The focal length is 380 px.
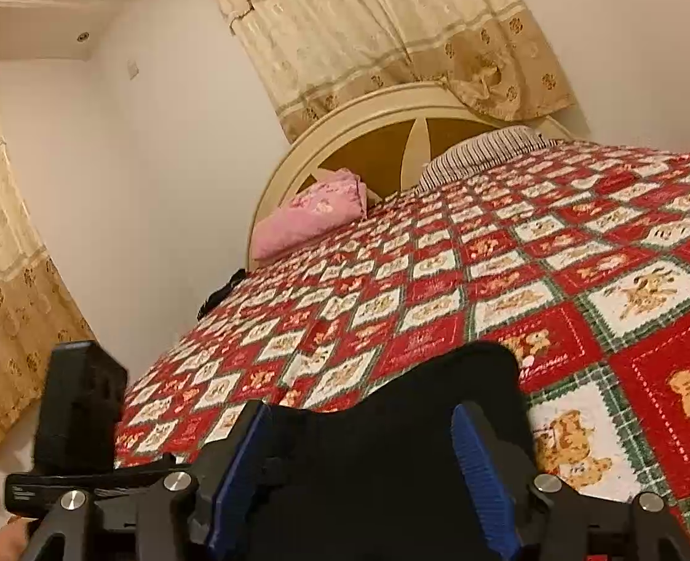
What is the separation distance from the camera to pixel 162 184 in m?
2.281

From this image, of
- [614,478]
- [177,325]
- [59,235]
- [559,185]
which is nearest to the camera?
[614,478]

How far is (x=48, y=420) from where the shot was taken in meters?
0.150

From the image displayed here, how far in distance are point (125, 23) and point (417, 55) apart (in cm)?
210.5

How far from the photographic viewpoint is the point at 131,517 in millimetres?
60

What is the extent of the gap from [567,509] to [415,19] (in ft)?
7.017

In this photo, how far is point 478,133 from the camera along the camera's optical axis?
1.695 meters

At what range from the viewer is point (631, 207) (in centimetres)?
42.2

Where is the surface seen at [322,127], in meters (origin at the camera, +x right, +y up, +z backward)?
(-0.123, 0.818, -1.894)

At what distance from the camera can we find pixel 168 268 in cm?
231.9

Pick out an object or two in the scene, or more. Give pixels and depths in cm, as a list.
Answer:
- striped pillow (479, 149): 145.5 cm
- pink pillow (313, 216): 166.0 cm
- round headboard (405, 130): 179.2 cm

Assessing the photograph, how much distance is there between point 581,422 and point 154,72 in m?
2.759

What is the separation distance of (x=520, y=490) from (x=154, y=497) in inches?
3.26

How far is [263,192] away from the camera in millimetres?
2096

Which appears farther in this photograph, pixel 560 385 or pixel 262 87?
pixel 262 87

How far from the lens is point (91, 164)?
1.940 m

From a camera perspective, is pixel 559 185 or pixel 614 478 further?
pixel 559 185

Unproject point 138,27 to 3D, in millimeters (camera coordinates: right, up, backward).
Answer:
(-1455, 1800, -1915)
